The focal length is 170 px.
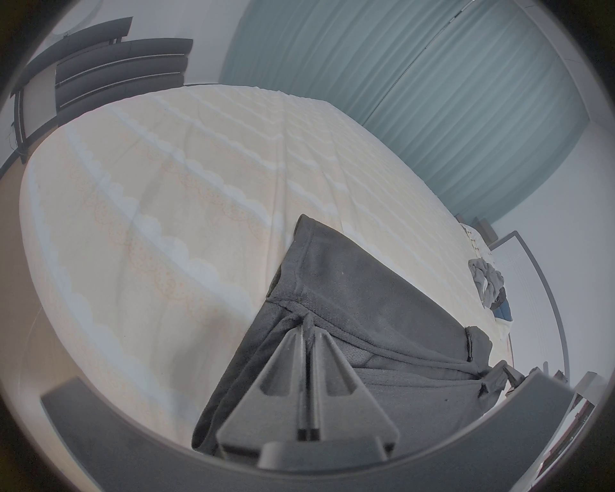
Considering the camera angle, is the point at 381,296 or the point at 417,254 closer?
the point at 381,296

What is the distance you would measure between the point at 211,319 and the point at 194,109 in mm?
309

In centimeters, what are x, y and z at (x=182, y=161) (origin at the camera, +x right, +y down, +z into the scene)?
(-12.5, -8.5, 13.2)

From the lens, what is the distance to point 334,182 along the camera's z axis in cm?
25.1

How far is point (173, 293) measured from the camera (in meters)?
0.083

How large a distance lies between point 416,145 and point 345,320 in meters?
1.656

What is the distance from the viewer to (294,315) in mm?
104

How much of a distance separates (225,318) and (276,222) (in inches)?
3.63

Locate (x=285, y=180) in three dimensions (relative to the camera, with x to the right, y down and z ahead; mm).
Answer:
(-26, -79, 191)

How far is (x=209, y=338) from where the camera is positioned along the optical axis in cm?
8.2

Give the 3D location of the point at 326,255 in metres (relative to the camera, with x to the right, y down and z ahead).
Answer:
(0.017, 0.008, 0.143)

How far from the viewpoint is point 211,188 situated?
5.38 inches

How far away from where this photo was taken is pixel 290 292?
10.8 cm

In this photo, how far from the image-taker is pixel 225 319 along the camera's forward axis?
0.092 meters

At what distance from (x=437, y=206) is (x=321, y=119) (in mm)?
774

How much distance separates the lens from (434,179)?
1.249 m

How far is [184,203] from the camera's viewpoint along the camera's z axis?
0.115 m

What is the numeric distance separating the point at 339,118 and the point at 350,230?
802 mm

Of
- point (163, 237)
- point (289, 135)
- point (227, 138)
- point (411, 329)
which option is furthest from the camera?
point (289, 135)

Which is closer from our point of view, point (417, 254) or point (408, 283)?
point (408, 283)

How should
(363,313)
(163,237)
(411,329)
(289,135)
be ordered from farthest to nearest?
(289,135) → (411,329) → (363,313) → (163,237)

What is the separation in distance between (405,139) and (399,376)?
165.0 cm
